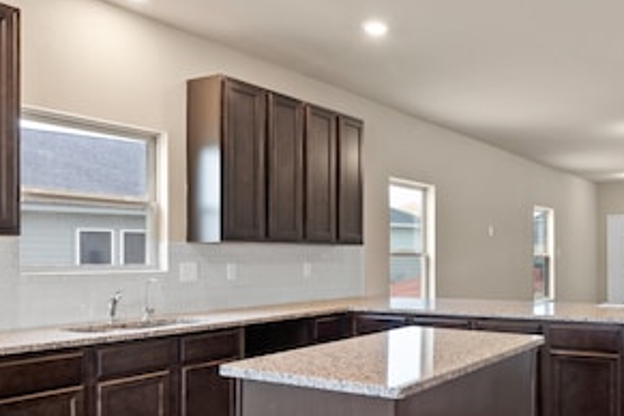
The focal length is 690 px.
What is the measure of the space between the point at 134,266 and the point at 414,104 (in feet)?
10.0

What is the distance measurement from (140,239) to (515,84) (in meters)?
3.08

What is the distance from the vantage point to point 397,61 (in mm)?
4976

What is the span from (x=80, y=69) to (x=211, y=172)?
0.85 meters

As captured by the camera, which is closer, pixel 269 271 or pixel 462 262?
pixel 269 271

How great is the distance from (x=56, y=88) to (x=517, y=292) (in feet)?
20.5

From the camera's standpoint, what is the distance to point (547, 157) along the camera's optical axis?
29.5ft

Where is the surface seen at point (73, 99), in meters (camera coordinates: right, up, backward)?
(-1.20, 0.55, -4.00)

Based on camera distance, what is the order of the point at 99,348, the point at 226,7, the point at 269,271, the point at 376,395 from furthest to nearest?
1. the point at 269,271
2. the point at 226,7
3. the point at 99,348
4. the point at 376,395

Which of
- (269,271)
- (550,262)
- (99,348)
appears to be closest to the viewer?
(99,348)

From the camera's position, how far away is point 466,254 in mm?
7483

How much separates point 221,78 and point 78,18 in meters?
0.79

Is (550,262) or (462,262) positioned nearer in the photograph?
(462,262)

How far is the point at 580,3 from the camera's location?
365cm

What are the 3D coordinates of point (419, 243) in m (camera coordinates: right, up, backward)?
(1.11, -0.36, -6.92)

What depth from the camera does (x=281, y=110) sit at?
4674 mm

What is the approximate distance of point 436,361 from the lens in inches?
84.1

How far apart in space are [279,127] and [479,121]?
2929 millimetres

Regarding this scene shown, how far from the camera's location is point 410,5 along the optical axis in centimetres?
389

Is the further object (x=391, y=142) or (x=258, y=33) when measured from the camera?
(x=391, y=142)

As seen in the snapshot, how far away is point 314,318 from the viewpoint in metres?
4.41

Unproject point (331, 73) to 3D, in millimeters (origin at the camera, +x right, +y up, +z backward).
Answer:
(181, 1016, -5424)

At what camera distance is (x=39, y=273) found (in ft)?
12.4
